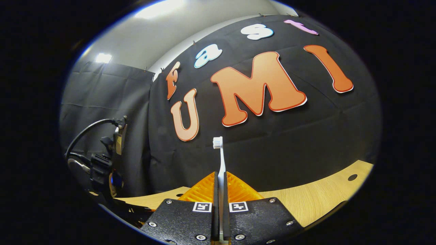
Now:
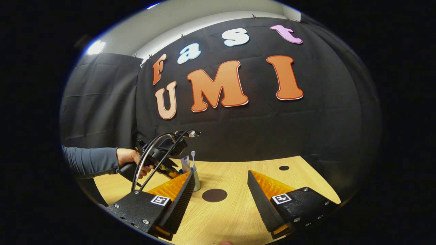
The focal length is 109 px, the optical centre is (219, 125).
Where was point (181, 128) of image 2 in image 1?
[208, 152]
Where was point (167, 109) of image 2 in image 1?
[186, 127]
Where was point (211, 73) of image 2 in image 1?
[244, 69]
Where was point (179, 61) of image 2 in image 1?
[196, 65]
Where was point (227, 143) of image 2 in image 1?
[282, 168]
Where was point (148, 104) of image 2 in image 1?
[162, 123]
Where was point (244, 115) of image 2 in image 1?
[304, 121]
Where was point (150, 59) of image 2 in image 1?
[162, 73]
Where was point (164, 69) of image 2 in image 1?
[179, 78]
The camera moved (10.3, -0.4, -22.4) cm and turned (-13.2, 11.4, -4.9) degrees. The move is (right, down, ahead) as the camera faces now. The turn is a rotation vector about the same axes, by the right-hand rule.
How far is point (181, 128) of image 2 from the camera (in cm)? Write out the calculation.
Same point in image 1: (208, 152)
Lens distortion: too large to triangulate
Estimated depth: about 73.8 cm
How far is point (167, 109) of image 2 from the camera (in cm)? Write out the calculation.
Same point in image 1: (186, 127)
Lens distortion: too large to triangulate
Estimated depth: about 77.9 cm
